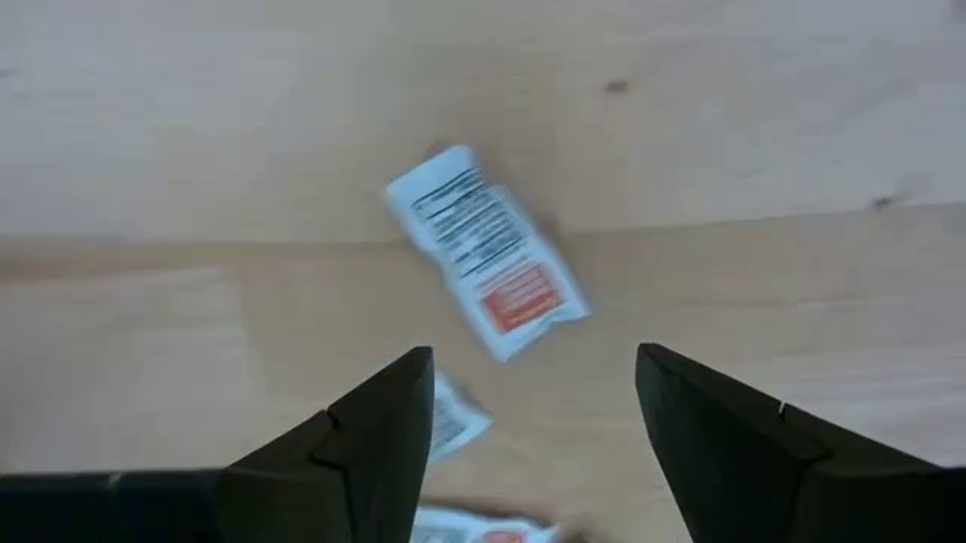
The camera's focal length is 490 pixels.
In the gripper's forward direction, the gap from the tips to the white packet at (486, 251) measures 3 centimetres.
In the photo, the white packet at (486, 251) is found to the left of the gripper.
